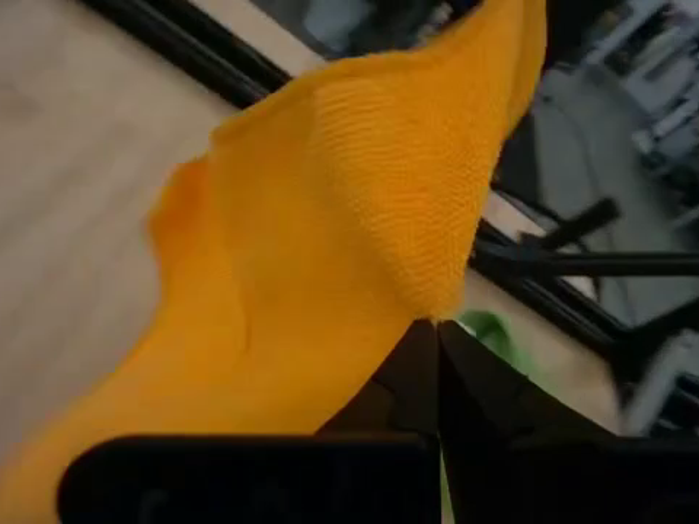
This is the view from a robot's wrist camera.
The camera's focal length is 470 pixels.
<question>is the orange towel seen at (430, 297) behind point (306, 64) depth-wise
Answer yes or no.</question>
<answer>No.</answer>
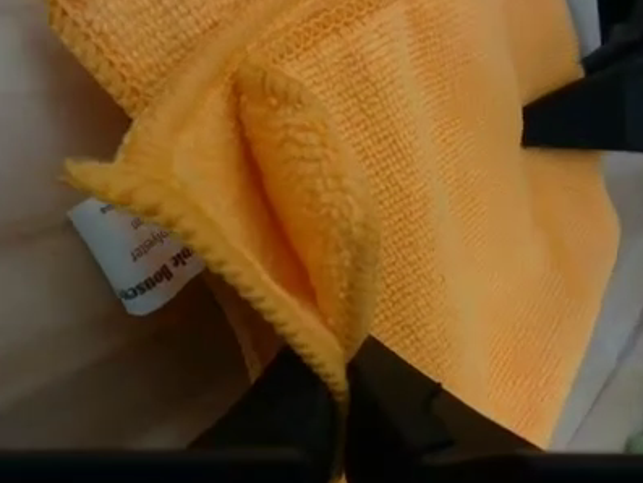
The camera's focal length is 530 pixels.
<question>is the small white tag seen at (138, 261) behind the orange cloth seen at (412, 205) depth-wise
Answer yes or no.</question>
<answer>No.</answer>
